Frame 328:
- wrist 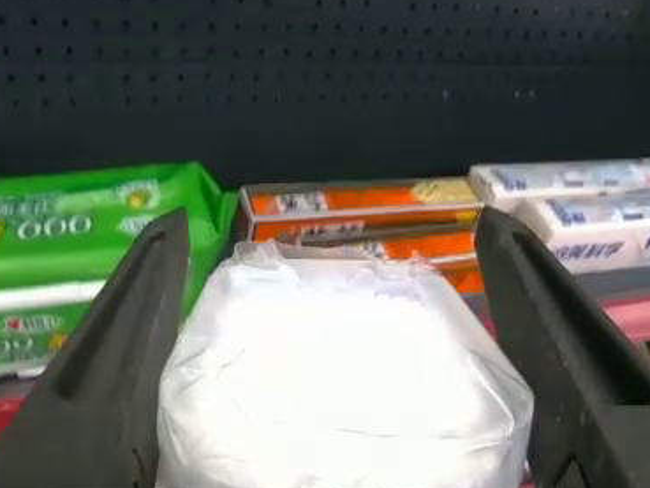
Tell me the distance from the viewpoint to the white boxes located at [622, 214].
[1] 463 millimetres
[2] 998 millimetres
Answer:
1
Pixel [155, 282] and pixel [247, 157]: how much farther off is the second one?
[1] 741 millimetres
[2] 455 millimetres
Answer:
2
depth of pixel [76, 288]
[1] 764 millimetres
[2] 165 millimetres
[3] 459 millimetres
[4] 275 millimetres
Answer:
4
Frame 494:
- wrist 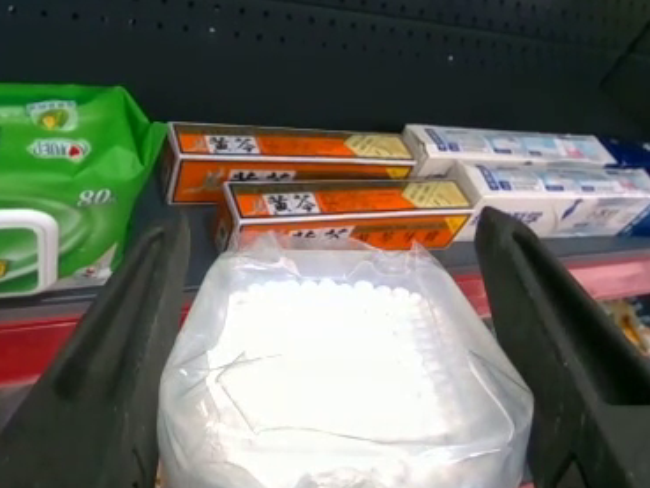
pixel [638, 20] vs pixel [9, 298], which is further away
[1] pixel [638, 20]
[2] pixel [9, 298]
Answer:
1
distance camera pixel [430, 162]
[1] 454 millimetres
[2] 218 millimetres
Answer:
1
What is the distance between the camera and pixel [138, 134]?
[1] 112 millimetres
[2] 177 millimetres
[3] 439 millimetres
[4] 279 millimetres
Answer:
4
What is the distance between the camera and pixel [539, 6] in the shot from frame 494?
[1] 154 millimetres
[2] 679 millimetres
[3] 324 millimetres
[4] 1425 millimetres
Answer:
2
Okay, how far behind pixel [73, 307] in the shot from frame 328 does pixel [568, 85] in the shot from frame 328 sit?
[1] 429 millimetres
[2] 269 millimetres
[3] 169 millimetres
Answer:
1
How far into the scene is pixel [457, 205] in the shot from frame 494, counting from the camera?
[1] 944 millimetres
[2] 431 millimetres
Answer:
2
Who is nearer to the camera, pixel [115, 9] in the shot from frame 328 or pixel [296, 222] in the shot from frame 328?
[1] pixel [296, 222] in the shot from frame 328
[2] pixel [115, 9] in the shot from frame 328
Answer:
1
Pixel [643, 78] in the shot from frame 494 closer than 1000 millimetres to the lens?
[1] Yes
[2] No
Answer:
1
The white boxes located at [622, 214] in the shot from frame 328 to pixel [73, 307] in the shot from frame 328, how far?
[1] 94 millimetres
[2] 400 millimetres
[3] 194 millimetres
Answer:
2
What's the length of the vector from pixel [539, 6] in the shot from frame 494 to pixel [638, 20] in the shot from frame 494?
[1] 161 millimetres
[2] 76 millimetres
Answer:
1
